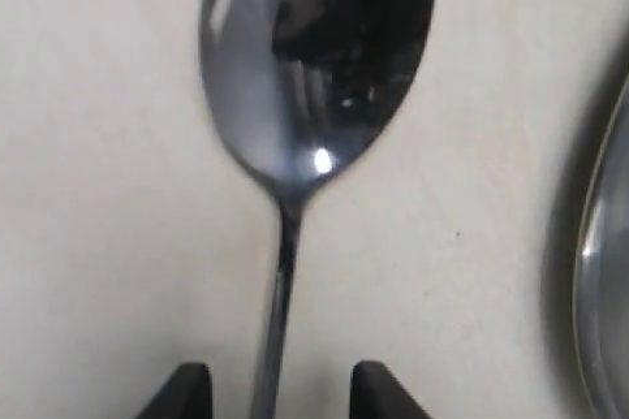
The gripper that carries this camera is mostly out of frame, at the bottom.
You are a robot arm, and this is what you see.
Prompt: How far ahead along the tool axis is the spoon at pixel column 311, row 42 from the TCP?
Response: 1.5 cm

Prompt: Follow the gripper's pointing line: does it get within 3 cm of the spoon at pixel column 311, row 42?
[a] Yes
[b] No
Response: b

